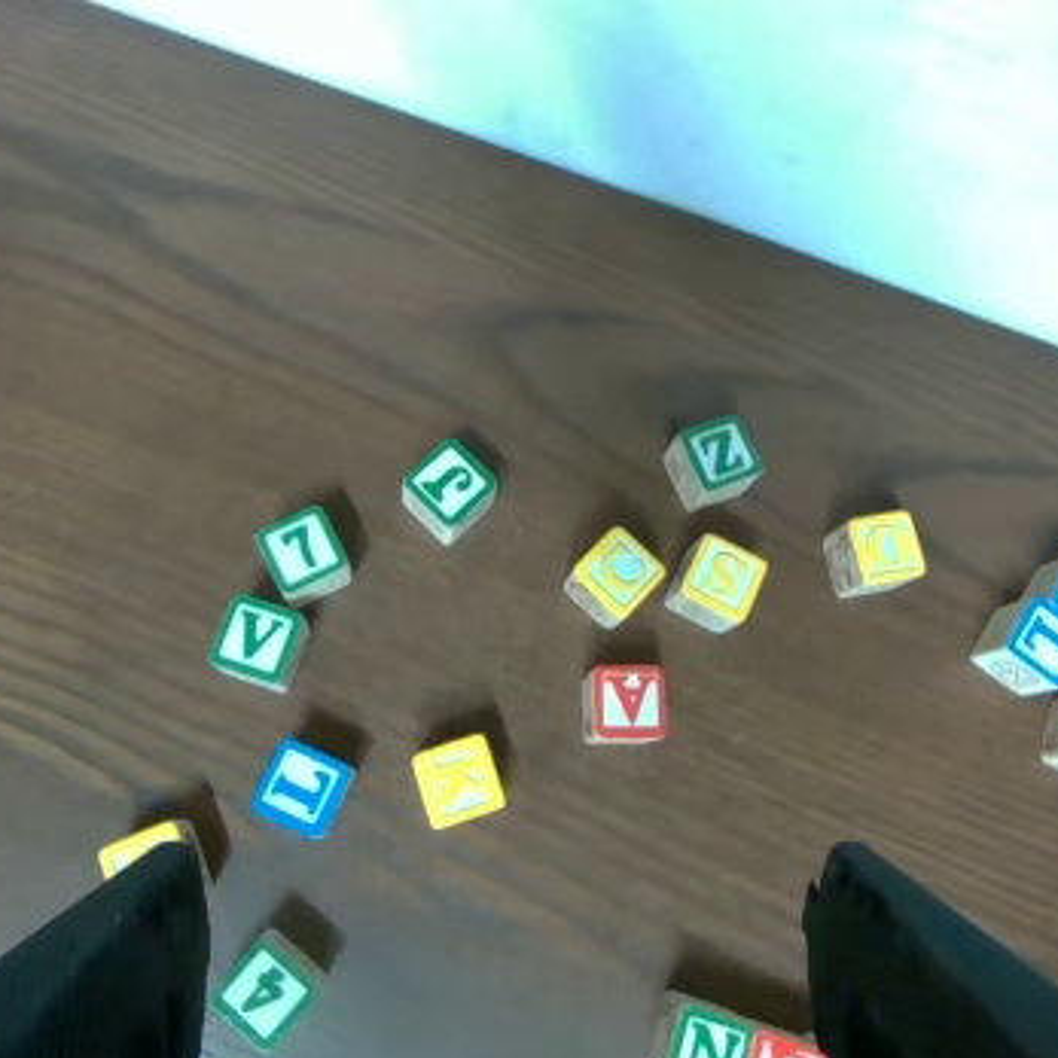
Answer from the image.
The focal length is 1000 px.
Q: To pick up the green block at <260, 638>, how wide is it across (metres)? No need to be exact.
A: Best guess: 0.03 m.
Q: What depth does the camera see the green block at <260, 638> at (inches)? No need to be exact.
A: The green block at <260, 638> sits about 16 in away.
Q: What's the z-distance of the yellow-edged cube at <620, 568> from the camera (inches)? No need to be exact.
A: 16 in, roughly.
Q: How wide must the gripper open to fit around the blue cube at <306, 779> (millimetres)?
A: Around 32 mm across.
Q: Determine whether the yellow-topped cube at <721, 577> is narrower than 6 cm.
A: Yes.
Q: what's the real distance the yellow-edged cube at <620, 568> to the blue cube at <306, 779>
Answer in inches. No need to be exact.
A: Somewhere around 6 in.
